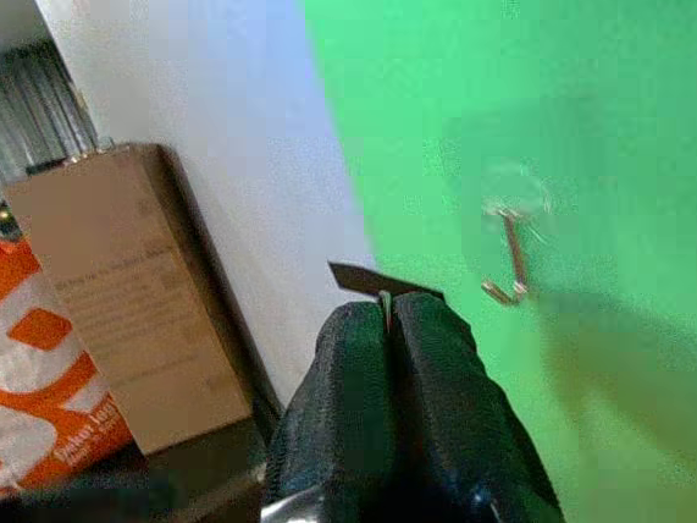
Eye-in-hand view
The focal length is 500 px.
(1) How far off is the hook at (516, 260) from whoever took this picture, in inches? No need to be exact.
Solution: That's 5in.
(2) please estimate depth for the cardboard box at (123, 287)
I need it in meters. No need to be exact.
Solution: The depth is 0.64m.
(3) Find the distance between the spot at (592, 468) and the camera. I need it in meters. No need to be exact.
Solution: About 0.14m from the camera.
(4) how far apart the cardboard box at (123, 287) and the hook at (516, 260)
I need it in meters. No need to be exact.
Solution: Close to 0.61m.
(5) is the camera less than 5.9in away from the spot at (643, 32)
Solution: Yes.
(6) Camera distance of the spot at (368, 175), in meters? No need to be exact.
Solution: Its depth is about 0.20m.
